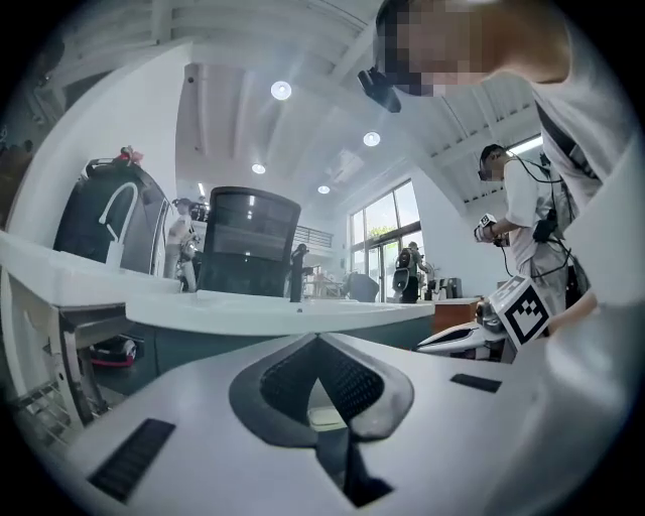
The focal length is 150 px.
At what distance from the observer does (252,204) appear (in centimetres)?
70.0

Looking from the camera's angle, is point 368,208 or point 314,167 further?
point 368,208

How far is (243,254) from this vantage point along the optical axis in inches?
29.33

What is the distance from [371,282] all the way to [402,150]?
1857 mm

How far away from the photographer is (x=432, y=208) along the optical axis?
3485mm

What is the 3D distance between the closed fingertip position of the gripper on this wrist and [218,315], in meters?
0.139

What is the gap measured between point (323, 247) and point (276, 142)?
4551 millimetres

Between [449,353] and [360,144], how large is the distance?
5.432 m

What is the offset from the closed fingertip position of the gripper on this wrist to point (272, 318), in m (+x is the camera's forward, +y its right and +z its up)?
(0.075, -0.070, -0.025)

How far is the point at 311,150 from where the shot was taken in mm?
4466

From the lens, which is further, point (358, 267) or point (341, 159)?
point (358, 267)

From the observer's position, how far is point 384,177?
16.178 feet

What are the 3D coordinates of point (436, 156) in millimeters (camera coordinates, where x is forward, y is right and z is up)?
(1768, 1822, 1602)

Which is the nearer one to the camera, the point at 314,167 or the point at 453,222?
the point at 453,222

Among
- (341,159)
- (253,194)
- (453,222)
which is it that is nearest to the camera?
(253,194)

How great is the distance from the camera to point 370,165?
463.0 cm

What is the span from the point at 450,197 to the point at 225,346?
12.284ft

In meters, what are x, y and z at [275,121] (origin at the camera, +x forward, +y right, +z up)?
(3.522, -1.337, 4.107)

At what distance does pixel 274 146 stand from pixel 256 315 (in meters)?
5.862

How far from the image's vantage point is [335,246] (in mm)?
6894

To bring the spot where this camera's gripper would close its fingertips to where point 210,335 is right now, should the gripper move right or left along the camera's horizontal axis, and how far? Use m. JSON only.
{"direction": "left", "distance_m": 0.144}

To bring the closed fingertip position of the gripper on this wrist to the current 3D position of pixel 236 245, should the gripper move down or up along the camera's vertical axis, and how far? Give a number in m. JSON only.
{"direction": "up", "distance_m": 0.122}

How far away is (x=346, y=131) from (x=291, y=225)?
4.684m

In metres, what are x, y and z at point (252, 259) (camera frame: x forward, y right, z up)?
(0.761, -0.358, -0.004)

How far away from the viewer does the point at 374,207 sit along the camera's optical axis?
5.728 meters

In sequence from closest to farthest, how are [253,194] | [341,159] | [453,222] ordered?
[253,194], [453,222], [341,159]

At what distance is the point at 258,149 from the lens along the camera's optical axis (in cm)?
440.6
